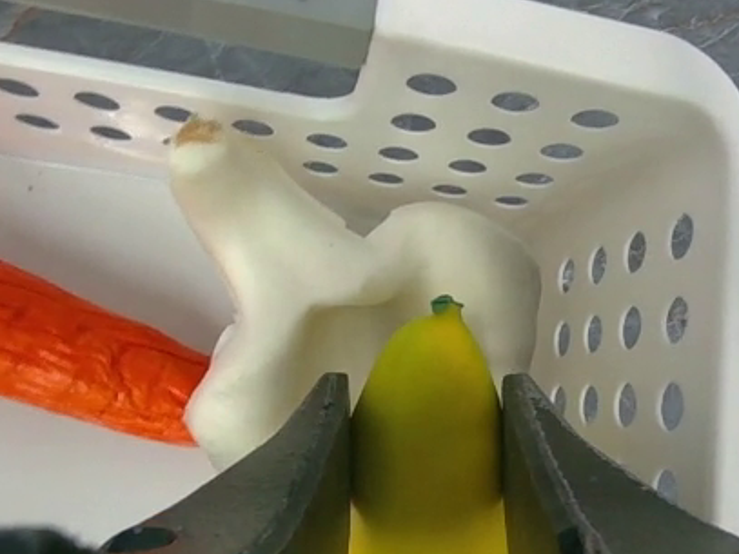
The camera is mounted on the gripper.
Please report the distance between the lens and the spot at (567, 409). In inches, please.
6.5 inches.

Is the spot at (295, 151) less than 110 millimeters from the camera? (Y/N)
N.

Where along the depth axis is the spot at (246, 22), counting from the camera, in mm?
121 millimeters.

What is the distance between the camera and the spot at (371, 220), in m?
0.194 meters.

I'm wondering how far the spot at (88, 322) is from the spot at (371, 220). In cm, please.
6.9 centimeters.

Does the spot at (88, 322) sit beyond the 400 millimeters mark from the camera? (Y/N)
N.

